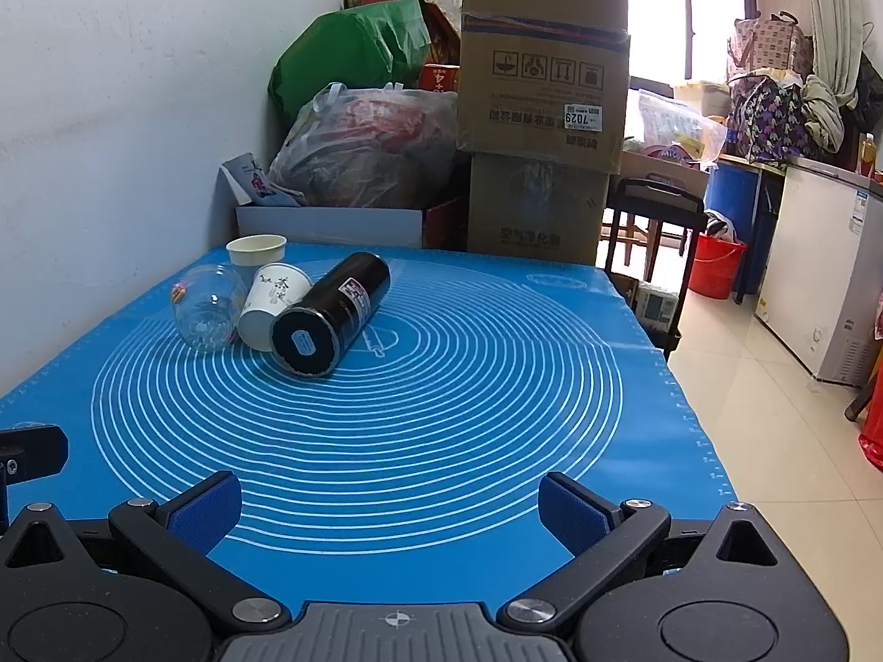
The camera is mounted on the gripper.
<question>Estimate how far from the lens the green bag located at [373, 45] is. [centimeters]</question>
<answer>73.6 cm</answer>
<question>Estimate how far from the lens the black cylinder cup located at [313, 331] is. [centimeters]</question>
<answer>38.3 cm</answer>
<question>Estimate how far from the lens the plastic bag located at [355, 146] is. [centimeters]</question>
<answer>75.7 cm</answer>
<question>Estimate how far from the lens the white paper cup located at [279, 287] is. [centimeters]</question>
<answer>44.0 cm</answer>
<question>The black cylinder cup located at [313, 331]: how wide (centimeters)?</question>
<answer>5.9 cm</answer>
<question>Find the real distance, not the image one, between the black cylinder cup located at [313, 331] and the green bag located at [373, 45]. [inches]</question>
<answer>27.1 in</answer>
